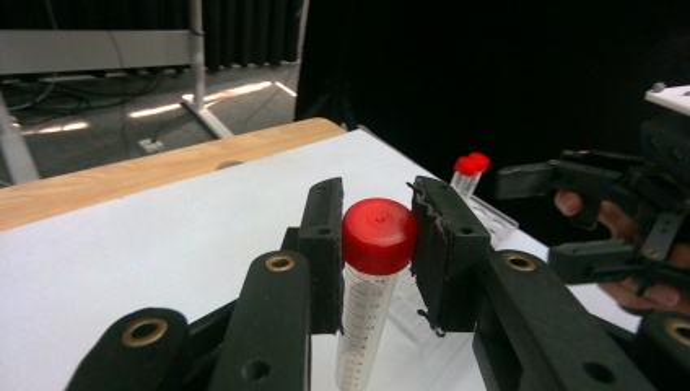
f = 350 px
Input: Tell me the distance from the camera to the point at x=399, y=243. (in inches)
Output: about 3.3 inches
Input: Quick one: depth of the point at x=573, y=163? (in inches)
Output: about 10.5 inches
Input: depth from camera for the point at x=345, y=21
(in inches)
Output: about 54.0 inches
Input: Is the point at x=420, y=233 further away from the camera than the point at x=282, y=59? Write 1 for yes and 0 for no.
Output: 0
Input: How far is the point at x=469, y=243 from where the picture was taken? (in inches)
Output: about 2.6 inches
